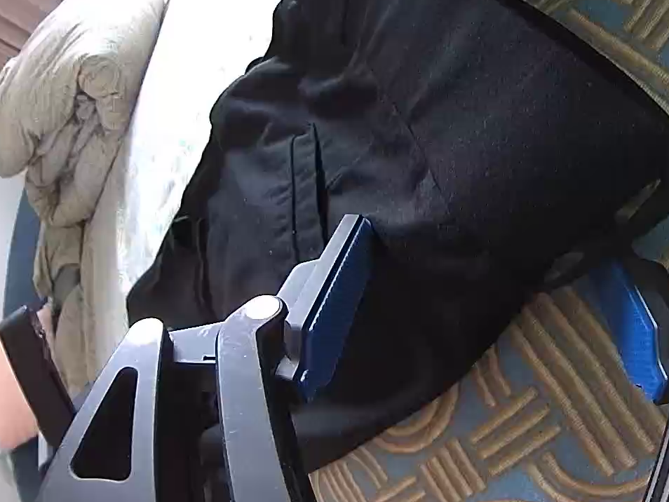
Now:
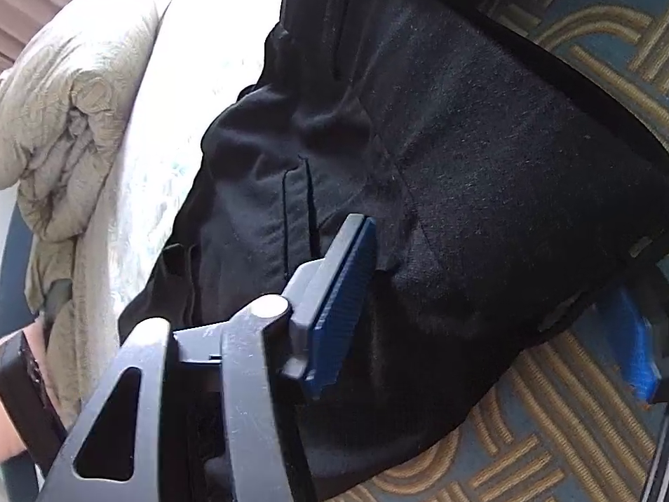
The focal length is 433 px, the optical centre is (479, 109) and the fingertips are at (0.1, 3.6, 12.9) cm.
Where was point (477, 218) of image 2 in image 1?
[486, 161]
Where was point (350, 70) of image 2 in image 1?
[357, 35]
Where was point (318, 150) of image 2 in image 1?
[325, 115]
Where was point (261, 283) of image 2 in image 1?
[269, 243]
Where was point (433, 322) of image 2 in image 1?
[442, 264]
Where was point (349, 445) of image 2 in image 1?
[350, 403]
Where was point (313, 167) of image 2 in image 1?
[321, 132]
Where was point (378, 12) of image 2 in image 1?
out of view
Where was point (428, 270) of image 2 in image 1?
[438, 213]
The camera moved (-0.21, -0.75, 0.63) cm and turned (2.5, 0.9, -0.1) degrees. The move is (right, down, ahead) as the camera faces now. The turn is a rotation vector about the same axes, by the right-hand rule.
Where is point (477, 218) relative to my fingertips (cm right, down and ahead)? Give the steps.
Match in image 1: (486, 161)
Lens distortion: small
Without the rotation = (486, 161) rotated by (-2.5, -0.9, 0.1) degrees = (479, 180)
Disparity in y = 180 - 218 = -38 px
Pixels from centre = 180 - 109 = 71 px
Depth = (focal length * move down - pixels from centre * move ahead) / disparity = (433 * (-0.75) - 71 * 0.63) / (-38) = (-324.75 - 44.73) / (-38) = -369.48 / (-38) = 9.7 cm
Right of the camera = (x - centre x) * depth / focal length = (477 - 479) * 9.7 / 433 = 0.0 cm
Down from the camera = (y - centre y) * depth / focal length = (218 - 109) * 9.7 / 433 = 2.4 cm
From the fingertips = (right, down, depth) - fingertips = (0.0, 2.4, 9.7) - (0.1, 3.6, 12.9) = (-0.1, -1.2, -3.2) cm
Between the fingers? no
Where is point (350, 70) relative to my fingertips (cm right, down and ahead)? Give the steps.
Match in image 1: (357, 35)
Lens distortion: too large to triangulate
Depth: about 17.1 cm
Right of the camera: about -5.3 cm
Down from the camera: about -1.6 cm
From the fingertips = (right, down, depth) - fingertips = (-5.3, -1.6, 17.1) - (0.1, 3.6, 12.9) = (-5.4, -5.2, 4.2) cm
Between the fingers? no
